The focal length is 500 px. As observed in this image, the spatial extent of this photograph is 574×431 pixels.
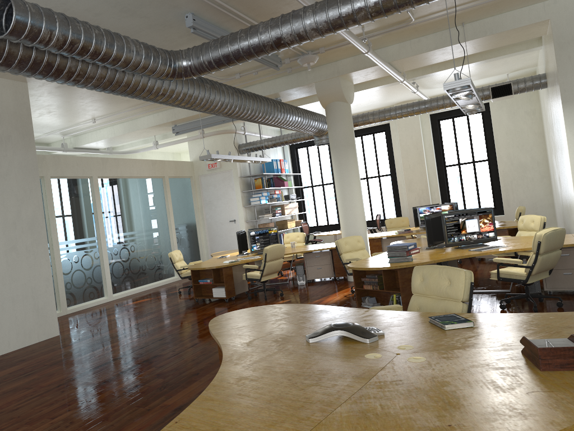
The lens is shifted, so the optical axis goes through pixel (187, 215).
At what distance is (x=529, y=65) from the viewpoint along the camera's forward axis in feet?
41.2

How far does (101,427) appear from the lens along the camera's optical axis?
436 cm

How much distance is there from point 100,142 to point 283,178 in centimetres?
636

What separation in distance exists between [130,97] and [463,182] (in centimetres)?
1967

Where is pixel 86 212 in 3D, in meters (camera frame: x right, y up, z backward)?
(-2.40, 0.06, -11.74)

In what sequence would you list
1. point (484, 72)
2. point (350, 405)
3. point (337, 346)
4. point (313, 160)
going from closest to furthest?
point (350, 405)
point (337, 346)
point (484, 72)
point (313, 160)

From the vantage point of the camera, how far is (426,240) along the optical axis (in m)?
9.33

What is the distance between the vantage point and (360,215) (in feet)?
33.4

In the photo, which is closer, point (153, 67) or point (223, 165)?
point (153, 67)

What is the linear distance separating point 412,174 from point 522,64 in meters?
4.14

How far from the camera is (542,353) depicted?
2447 mm

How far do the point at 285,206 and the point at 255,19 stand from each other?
9.49m

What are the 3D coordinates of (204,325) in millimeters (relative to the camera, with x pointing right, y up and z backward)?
(266, -1752, -7946)

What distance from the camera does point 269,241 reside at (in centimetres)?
1106

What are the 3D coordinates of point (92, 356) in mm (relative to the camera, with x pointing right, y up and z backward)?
(-1311, -1948, -6868)

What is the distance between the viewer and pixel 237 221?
15.0 meters

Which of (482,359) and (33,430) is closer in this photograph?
(482,359)

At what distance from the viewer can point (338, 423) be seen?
2.17m

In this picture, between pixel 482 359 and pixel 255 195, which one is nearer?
pixel 482 359

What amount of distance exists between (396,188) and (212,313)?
1000cm

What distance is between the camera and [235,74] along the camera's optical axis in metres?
9.86

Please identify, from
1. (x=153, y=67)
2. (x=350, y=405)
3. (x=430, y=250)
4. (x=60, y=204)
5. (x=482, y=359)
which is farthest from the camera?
(x=60, y=204)

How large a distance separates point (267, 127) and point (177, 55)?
1143cm
